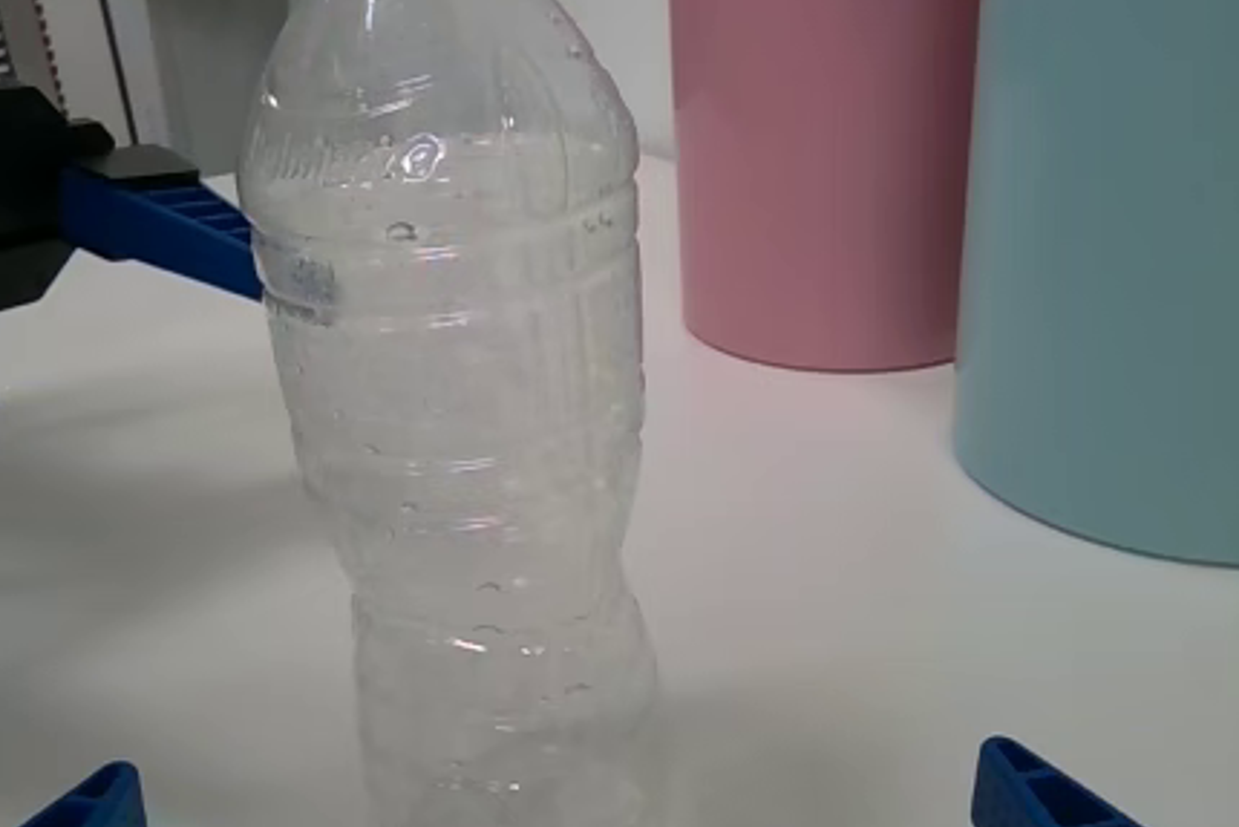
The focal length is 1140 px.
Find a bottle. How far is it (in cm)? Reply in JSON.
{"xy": [442, 208], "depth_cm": 15.8}
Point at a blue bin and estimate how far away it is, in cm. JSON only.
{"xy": [1110, 255], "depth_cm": 30.9}
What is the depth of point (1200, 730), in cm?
26.8
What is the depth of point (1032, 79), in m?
0.315
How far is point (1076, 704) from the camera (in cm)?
28.0
